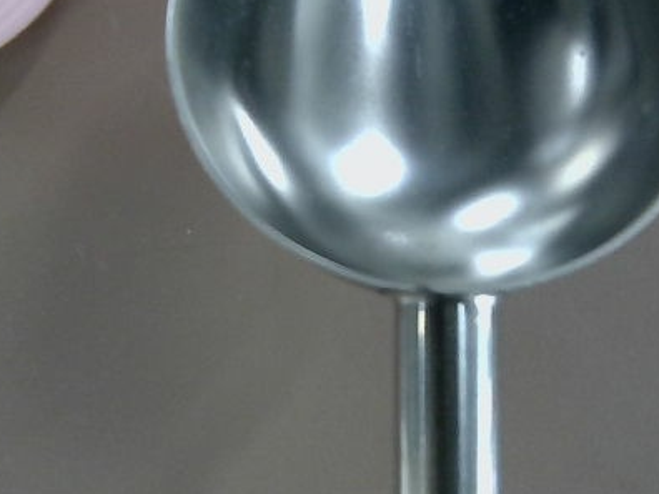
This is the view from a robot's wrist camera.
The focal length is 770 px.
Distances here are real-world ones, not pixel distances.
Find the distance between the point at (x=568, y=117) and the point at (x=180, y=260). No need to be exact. About 0.20 m, straight-line.
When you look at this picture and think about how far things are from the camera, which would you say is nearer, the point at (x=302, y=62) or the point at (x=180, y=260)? The nearer one is the point at (x=302, y=62).
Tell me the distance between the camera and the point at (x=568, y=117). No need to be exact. Approximately 0.15 m.
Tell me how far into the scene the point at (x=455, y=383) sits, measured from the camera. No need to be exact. Its depth is about 0.11 m.
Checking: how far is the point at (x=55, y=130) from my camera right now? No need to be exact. Its depth is about 0.33 m.
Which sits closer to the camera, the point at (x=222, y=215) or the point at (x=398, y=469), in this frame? That would be the point at (x=398, y=469).
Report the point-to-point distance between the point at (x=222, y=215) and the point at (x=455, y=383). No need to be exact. Roughly 0.22 m.
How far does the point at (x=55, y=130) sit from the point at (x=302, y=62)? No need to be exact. Roughly 0.21 m in a straight line.
